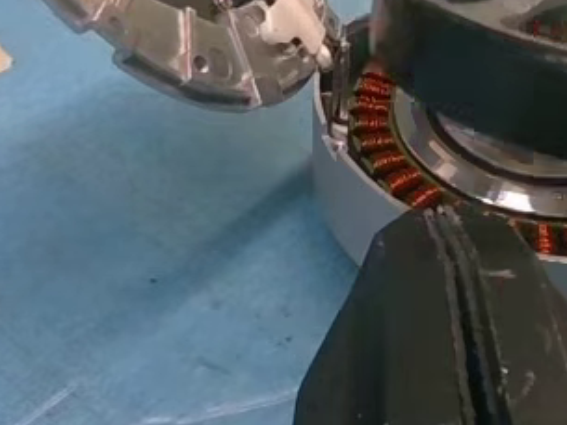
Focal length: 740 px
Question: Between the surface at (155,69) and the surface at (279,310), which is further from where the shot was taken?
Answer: The surface at (279,310) is the farther one.

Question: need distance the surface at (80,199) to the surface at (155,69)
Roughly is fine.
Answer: roughly 7 centimeters

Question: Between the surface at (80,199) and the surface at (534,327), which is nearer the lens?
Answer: Closer: the surface at (534,327)

